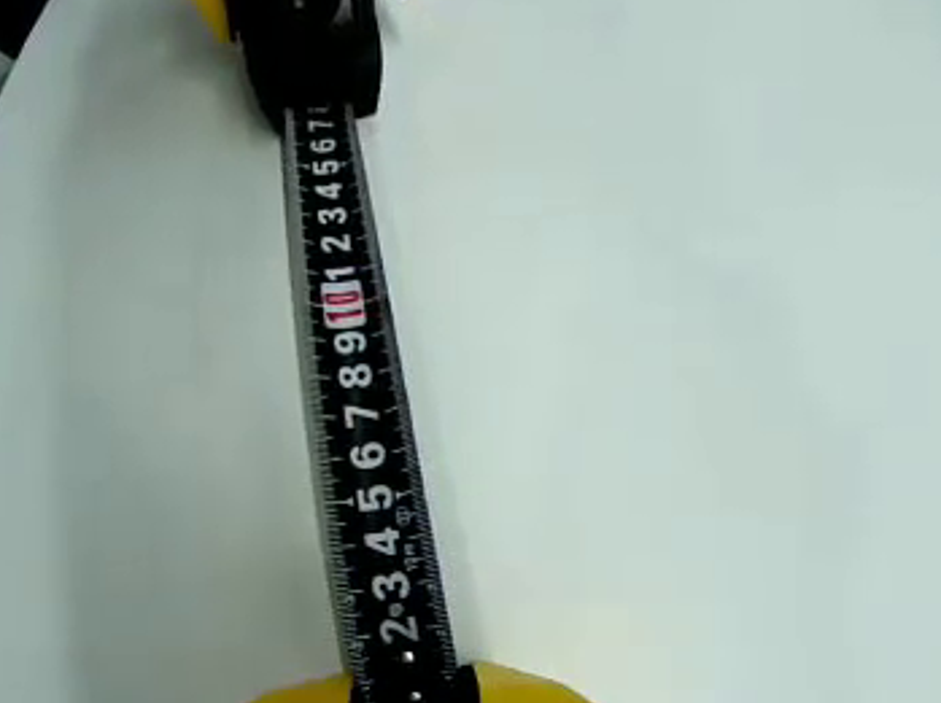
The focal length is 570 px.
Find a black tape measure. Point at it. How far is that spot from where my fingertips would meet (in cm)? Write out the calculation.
Where the fingertips would meet: at (437, 667), depth ≈ 12.5 cm
Black tape measure: at (378, 548), depth ≈ 12.4 cm
Forward = object depth - fingertip depth = 12.4 - 12.5 = -0.1 cm
Right of the fingertips ≈ -1.3 cm
Down from the fingertips ≈ -3.0 cm
Distance = √(forward² + right² + down²) = √((-0.1)² + (-1.3)² + (-3.0)²) = 3.3 cm
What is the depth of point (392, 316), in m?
0.147
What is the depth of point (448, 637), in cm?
11.7
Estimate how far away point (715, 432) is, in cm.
13.9
